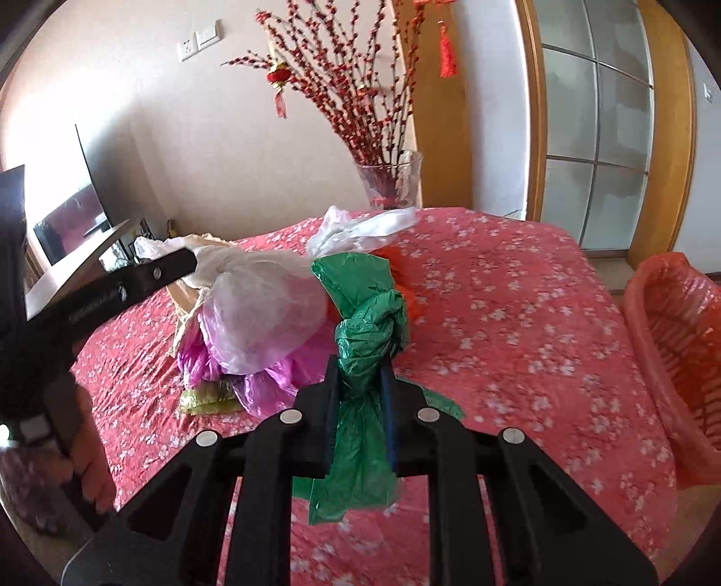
[INFO] the magenta bag at <270, 383>–pixel <284, 366> distance: 0.8 inches
[INFO] the magenta bag at <270, 383> depth value: 7.1 inches
[INFO] the white bag at <262, 310> depth: 7.0 inches
[INFO] the knotted green plastic bag at <365, 329> camera depth: 4.6 inches
